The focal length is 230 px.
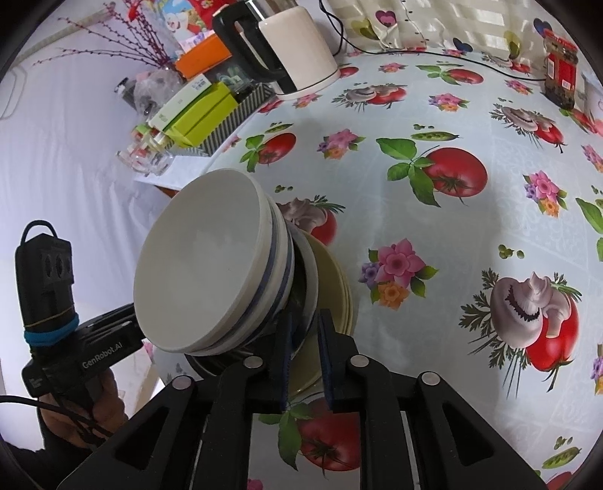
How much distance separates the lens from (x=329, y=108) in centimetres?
30.7

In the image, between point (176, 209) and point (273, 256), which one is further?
point (176, 209)

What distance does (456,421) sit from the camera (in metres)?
0.04

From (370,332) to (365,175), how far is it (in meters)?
0.15

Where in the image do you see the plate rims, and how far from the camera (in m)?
(308,301), 0.128 m

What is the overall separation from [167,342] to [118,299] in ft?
3.90

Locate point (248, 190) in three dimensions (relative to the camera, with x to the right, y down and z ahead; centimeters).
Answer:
(-2.8, -3.6, 12.0)

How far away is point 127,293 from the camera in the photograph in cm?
93.8

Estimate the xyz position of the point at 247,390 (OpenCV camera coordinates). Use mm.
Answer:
(-17, 43, 64)

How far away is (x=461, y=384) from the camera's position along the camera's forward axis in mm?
112

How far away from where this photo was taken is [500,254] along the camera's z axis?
0.13 metres

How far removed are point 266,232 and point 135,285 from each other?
0.11 metres

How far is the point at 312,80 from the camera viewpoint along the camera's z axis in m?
0.33

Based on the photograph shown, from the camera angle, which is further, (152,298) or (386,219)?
(386,219)

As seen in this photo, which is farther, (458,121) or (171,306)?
(458,121)

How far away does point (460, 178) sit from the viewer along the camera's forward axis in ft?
0.56

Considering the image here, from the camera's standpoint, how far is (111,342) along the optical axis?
0.10m

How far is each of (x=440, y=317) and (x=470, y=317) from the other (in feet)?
0.08
